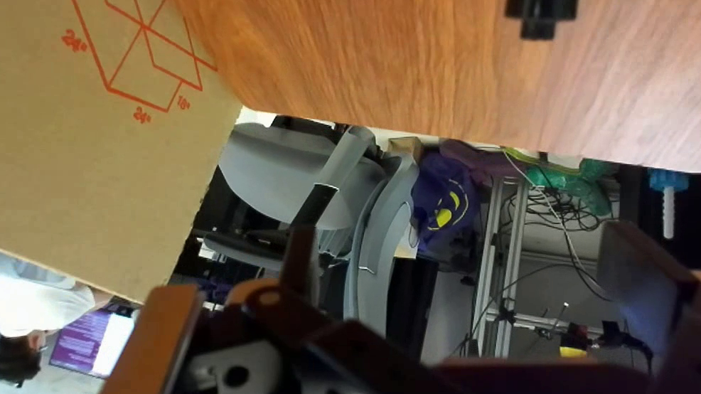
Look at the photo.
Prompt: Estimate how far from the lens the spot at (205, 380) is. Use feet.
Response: 0.3

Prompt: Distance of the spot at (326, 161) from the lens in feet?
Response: 4.1

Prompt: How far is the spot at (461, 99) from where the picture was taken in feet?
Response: 1.1

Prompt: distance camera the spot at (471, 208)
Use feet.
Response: 6.9

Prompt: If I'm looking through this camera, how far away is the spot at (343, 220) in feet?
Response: 4.4

